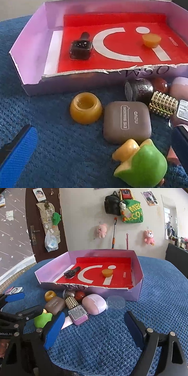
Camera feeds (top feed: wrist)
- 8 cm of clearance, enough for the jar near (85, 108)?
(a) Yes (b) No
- (a) Yes
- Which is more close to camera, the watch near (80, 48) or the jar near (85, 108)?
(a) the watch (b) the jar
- (b) the jar
